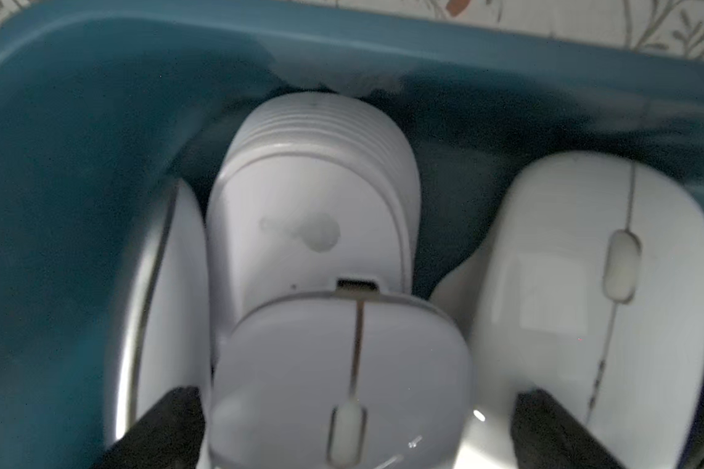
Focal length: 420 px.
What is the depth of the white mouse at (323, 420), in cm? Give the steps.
Physical size ≈ 5.2 cm
Opposite edges: (210, 420), (465, 420)
Size in the image = 465 - 210 = 255 px
Depth = focal length × physical size / size in the image = 420 × 5.2 / 255 = 8.6 cm
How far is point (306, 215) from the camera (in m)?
0.099
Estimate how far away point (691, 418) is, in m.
0.094
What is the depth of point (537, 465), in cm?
8.6
